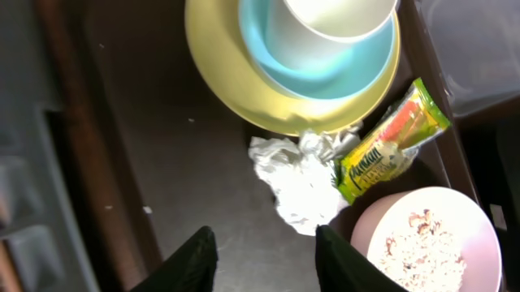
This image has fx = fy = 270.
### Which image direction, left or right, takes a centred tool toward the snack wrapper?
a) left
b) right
b

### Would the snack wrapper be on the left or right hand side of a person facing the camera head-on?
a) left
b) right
a

